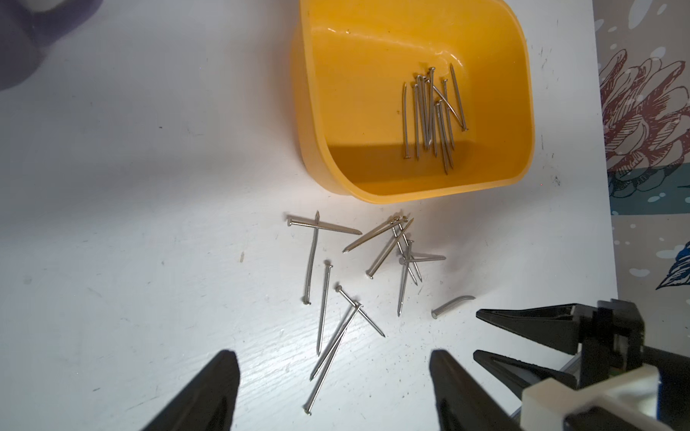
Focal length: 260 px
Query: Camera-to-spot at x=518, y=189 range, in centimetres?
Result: 37.4 centimetres
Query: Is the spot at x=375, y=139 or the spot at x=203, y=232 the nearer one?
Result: The spot at x=203, y=232
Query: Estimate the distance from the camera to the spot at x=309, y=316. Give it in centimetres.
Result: 22.2 centimetres
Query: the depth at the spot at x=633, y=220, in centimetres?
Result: 54.6 centimetres
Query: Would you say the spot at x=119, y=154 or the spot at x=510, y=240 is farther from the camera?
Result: The spot at x=510, y=240
